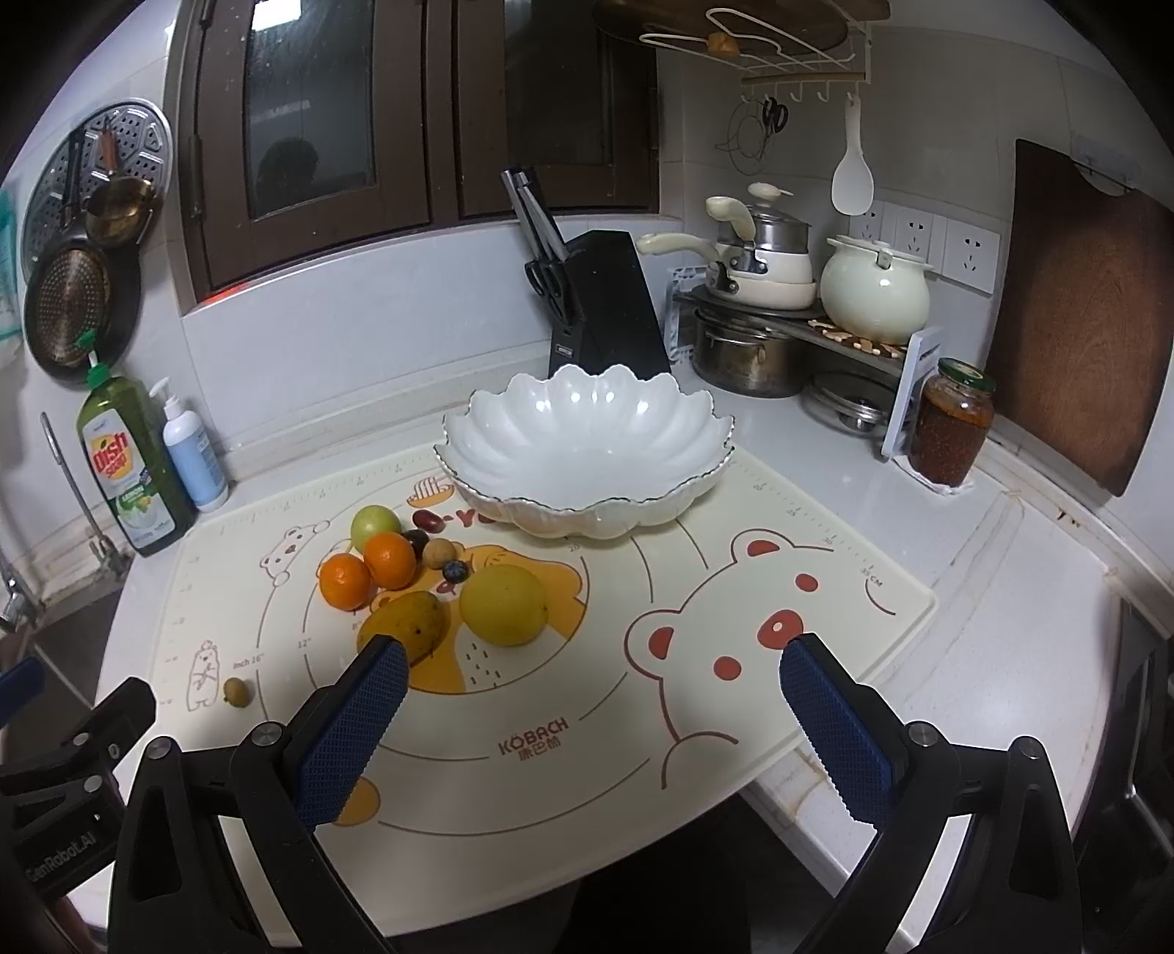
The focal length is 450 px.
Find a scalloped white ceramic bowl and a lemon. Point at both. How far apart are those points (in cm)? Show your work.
Scalloped white ceramic bowl: at (577, 452), depth ≈ 50.9 cm
Lemon: at (503, 601), depth ≈ 28.6 cm
Difference across the image ≈ 12.8 cm
Depth difference = 50.9 − 28.6 = 22.3 cm
Distance = √(difference across the image² + depth difference²) = √(12.8² + 22.3²) = 25.7 cm
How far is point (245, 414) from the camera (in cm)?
47.5
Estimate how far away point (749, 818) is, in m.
0.211
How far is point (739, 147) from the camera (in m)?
0.558
